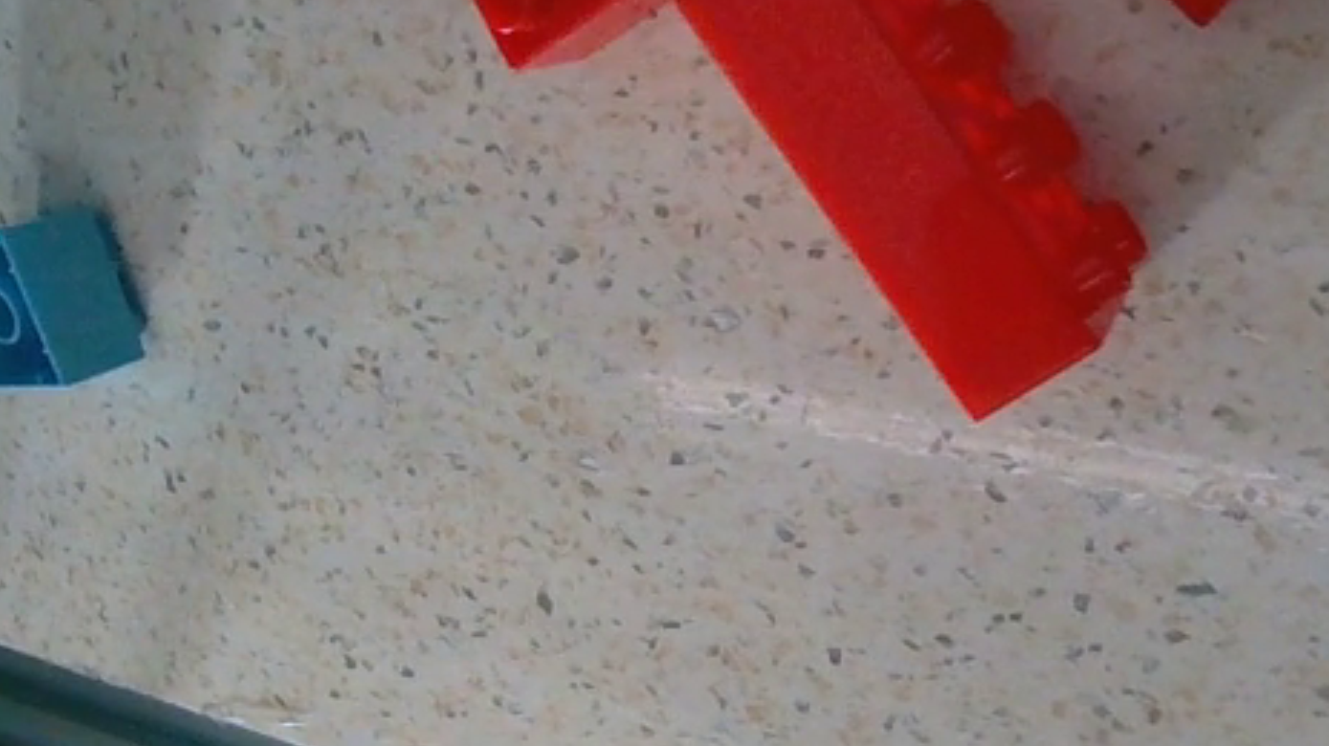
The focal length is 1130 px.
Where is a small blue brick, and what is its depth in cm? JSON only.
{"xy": [38, 308], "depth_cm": 21.4}
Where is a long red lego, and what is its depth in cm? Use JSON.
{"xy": [868, 73], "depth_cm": 12.9}
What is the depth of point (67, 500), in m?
0.27
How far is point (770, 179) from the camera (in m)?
0.17
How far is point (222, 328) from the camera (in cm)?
22.9
